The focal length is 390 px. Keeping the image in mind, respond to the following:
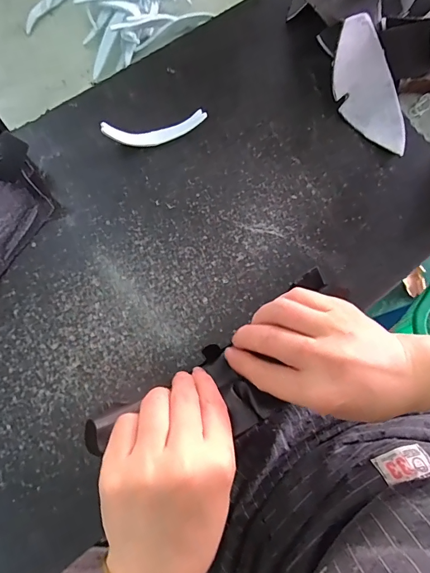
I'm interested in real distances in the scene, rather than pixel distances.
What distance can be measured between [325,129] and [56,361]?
30.6 centimetres

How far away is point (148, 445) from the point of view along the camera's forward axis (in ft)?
0.683

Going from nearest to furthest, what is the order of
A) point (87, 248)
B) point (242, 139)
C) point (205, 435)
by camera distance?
point (205, 435) < point (87, 248) < point (242, 139)

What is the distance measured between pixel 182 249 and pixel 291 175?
0.392ft

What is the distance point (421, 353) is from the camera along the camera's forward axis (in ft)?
0.837

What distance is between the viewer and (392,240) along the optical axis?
341mm

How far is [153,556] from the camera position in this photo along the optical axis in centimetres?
20.0

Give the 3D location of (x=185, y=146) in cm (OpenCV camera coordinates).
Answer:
(-2.6, -12.2, 33.7)

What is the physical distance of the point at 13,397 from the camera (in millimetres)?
282

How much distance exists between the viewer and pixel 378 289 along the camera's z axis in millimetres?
328

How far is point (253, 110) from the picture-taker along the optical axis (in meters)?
0.352

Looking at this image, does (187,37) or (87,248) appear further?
(187,37)

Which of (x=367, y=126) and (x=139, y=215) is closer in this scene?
(x=139, y=215)

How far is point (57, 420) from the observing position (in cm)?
28.3

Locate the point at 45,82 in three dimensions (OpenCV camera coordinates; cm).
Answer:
(-16.1, -19.4, 36.7)

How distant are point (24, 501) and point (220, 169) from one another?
0.966 feet

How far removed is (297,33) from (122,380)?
36.1 cm

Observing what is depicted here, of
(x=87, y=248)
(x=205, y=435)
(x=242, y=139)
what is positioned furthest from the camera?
(x=242, y=139)

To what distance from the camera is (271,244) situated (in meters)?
0.328

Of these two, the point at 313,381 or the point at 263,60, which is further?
the point at 263,60

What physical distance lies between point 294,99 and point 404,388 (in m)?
0.268

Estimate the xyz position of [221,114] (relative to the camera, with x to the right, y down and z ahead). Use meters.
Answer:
(0.006, -0.153, 0.344)

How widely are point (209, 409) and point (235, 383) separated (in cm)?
3.6
